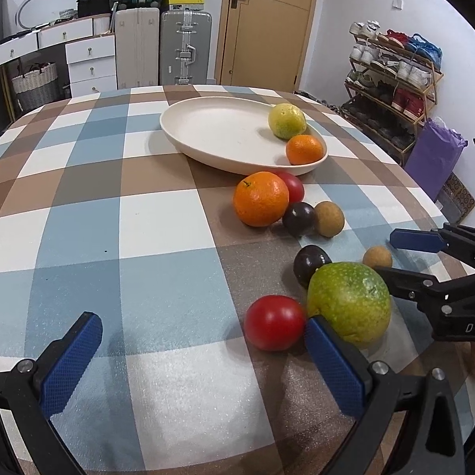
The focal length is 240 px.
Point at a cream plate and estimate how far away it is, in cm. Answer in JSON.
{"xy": [227, 133], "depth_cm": 27.9}
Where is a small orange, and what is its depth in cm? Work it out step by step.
Position in the image: (260, 197)
Edge pixels: (236, 214), (285, 184)
Size in pixels = sqrt((285 - 236)^2 + (214 - 184)^2) = 57 px
Real size ≈ 4.2 cm
Distance from the camera = focal length * real size / size in pixels = 240 * 4.2 / 57 = 17.7 cm
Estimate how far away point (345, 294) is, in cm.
10.4
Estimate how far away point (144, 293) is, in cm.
14.4
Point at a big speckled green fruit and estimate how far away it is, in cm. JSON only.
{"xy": [350, 295], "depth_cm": 10.3}
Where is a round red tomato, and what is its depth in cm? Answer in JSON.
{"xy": [275, 320], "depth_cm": 10.7}
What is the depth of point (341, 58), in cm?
160.0
